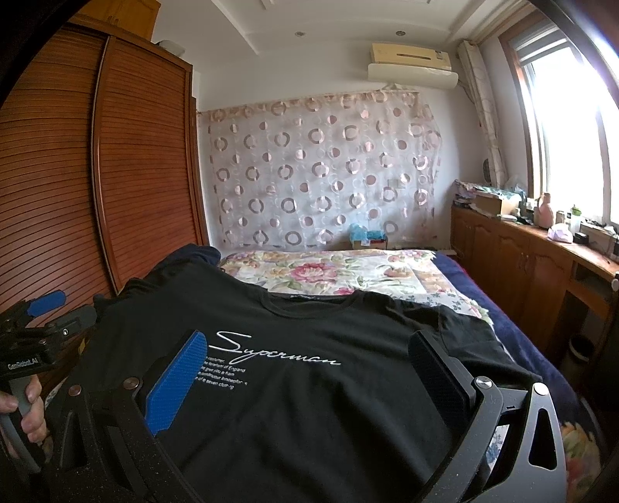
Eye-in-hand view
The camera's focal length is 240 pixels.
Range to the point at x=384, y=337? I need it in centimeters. around 32.9 cm
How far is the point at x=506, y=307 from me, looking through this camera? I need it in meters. around 1.129 m
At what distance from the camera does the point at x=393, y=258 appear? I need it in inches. around 52.4 in
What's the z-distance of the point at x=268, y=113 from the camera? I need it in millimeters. around 1830 mm
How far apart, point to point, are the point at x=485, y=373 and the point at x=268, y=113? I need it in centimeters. around 227.0 cm
